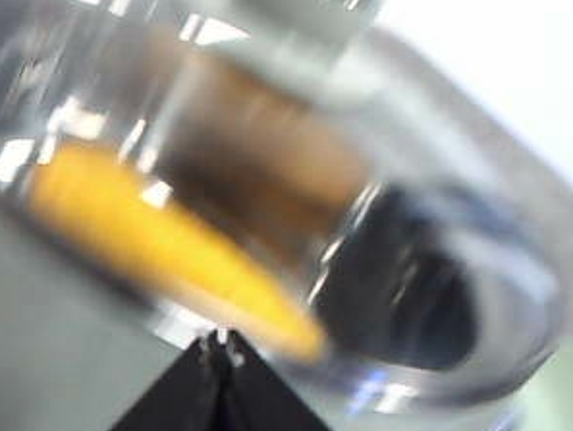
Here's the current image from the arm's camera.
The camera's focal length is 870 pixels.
- If I'm looking through this camera, how far away is point 134,339?
- About 17.6 cm.
- Guess how far point 110,401 is from the lens.
- About 18.2 cm.
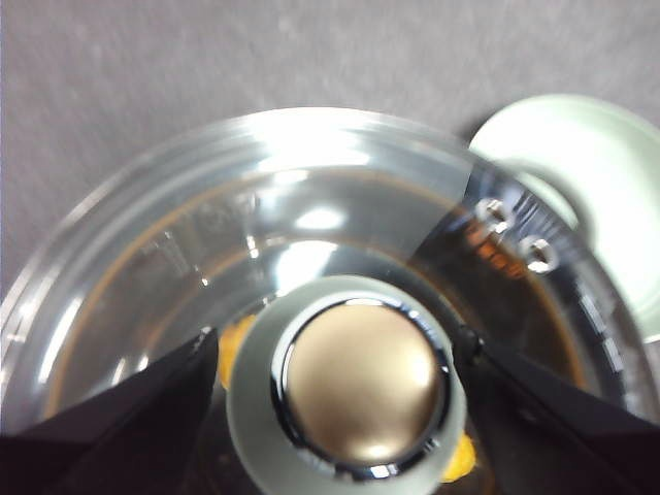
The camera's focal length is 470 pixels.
- If I'm looking through this camera, how far away is point 524,449?
- About 9.6 cm.
- Guess how far point 160,246 is from the lens.
- About 21.0 cm.
